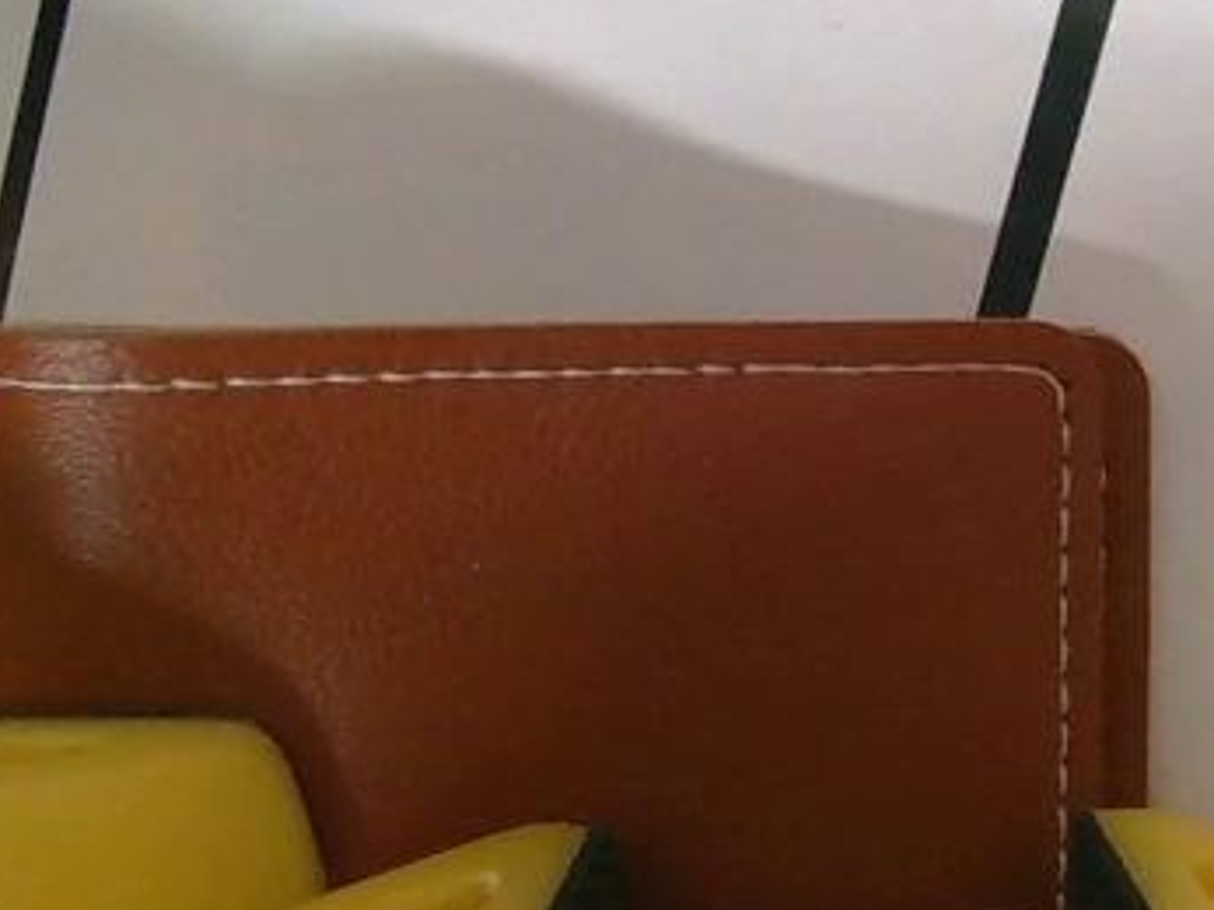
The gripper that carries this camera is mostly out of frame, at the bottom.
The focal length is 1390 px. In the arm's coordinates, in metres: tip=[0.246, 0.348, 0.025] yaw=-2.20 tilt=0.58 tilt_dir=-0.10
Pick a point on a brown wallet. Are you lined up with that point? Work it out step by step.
Brown wallet: at (781, 603)
Spot straight below the gripper: (844, 892)
Gap right in the picture ≈ -0.003 m
Gap up in the picture ≈ 0.019 m
Picture right, in the arm's axes = (cos(yaw), sin(yaw)) = (cos(-2.20), sin(-2.20)) = (-0.589, -0.808)
Picture up, in the arm's axes = (-sin(yaw), cos(yaw)) = (0.808, -0.589)
Move = gap right * picture right + gap up * picture up = -0.003 * (-0.589, -0.808) + 0.019 * (0.808, -0.589) = (0.017, -0.009) m
New position = tip + move = (0.246, 0.348) + (0.017, -0.009) = (0.263, 0.339) m
Length of the move = sqrt(0.017^2 + (-0.009)^2) = 0.019 m
Lined up (within 0.02 m)? 0.019 < 0.02, so yes
